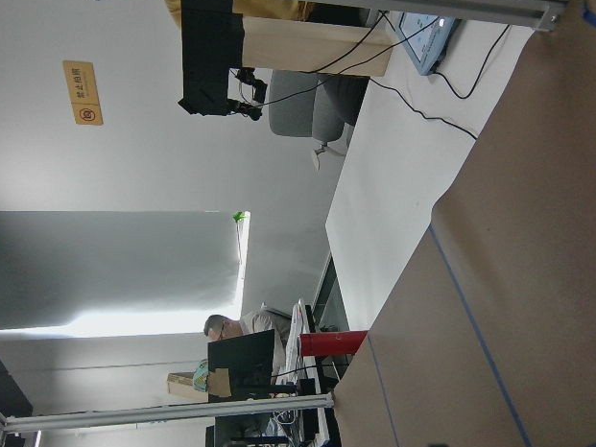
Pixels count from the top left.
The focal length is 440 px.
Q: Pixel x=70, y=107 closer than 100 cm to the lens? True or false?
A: false
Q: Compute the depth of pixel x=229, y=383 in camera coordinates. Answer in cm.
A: Its depth is about 214.3 cm.
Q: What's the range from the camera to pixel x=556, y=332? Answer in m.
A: Pixel x=556, y=332 sits about 0.507 m away.
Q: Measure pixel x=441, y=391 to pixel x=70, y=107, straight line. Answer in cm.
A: Roughly 257.5 cm.
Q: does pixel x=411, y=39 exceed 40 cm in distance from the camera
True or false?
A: true
